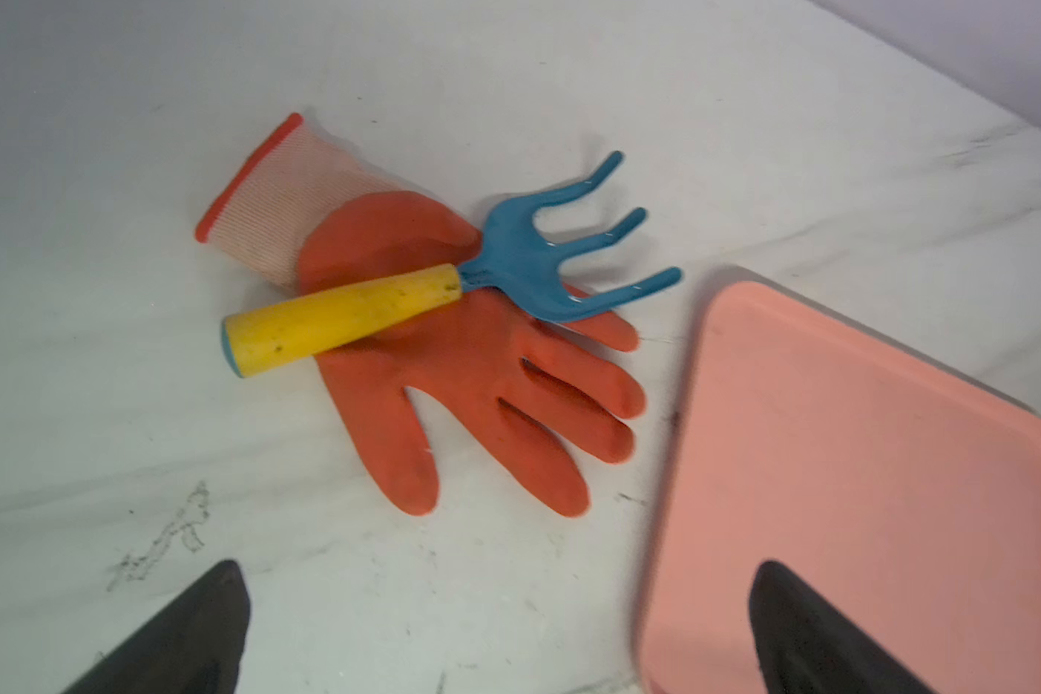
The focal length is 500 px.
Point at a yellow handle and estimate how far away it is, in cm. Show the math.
Position in the image: (272, 335)
Endpoints: (225, 350), (461, 285)
Apparent span = sqrt((461 - 225)^2 + (350 - 285)^2) = 245 px
True span ≈ 9.9 cm
Depth = focal length * true span / apparent span = 500 * 9.9 / 245 = 20.2 cm
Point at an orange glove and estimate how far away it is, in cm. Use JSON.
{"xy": [495, 363], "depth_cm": 23.6}
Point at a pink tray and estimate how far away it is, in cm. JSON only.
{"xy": [855, 468], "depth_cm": 30.0}
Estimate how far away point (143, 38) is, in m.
0.24
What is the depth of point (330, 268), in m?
0.23
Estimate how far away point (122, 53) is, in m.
0.23
